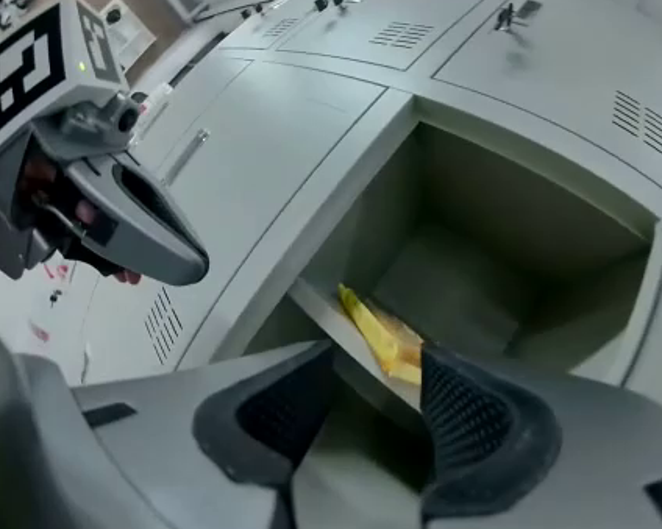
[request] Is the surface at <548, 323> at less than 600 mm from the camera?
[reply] Yep.
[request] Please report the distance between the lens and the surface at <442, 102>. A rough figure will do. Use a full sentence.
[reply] The surface at <442, 102> appears at a camera distance of 158 mm.
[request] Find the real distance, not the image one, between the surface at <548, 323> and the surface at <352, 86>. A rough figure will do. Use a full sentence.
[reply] The vector from the surface at <548, 323> to the surface at <352, 86> has a length of 447 mm.
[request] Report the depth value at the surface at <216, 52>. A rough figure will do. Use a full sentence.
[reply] The distance between the lens and the surface at <216, 52> is 407 mm.
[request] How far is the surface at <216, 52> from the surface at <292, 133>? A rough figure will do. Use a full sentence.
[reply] The segment joining the surface at <216, 52> and the surface at <292, 133> has a length of 461 mm.
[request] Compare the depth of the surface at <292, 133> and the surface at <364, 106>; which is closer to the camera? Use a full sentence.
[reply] Depth-wise, of the surface at <292, 133> and the surface at <364, 106>, the nearer is the surface at <364, 106>.
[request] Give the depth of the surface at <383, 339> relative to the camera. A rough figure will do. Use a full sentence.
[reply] The surface at <383, 339> has a depth from the camera of 180 mm.
